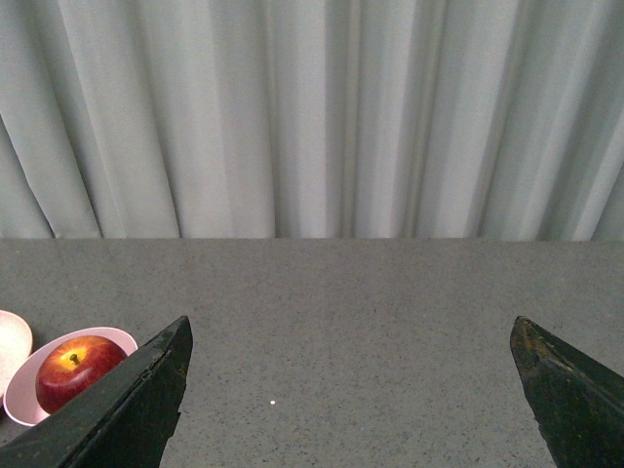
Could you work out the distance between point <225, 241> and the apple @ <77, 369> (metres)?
0.371
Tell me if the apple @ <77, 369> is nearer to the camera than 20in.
yep
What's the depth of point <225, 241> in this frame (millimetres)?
698
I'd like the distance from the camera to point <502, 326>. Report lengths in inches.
20.2
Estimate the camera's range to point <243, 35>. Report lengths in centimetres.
54.9
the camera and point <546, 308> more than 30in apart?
nope
